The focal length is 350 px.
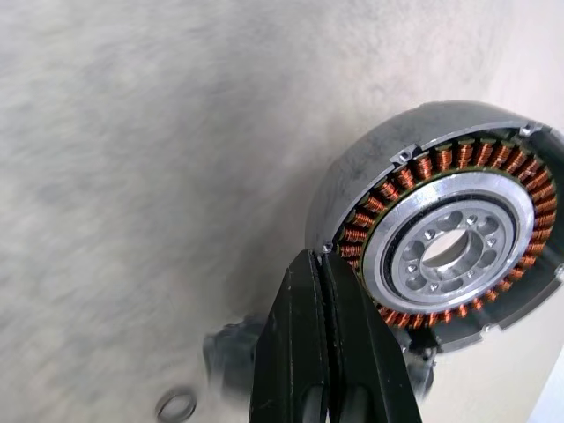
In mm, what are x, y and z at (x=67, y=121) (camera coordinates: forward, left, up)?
(99, 61, 26)

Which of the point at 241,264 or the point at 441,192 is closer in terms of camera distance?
the point at 441,192

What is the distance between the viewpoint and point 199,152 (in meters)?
0.124

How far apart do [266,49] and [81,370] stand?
135mm

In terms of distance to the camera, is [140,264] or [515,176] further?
[140,264]

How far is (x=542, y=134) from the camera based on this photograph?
9.1 cm

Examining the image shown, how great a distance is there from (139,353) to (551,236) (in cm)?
15.3

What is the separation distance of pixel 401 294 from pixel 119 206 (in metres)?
0.097

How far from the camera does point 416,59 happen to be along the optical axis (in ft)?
0.576

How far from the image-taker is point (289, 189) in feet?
0.500

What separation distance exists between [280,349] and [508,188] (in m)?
0.080

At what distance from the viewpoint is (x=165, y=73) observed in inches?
4.32

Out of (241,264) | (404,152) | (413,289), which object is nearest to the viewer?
(404,152)

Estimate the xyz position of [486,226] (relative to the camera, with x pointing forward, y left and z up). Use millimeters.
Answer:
(106, -65, -5)

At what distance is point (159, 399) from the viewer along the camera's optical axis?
0.459 ft

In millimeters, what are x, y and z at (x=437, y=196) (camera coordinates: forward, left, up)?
(93, -43, 4)

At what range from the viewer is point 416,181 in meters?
0.092

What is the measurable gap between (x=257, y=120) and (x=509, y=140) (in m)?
0.085

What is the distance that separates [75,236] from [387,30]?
0.157 metres

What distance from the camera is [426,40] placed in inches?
6.93

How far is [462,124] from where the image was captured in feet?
0.279

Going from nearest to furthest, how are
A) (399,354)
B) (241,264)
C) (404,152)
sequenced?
(399,354) < (404,152) < (241,264)

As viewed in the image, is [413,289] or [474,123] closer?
[474,123]
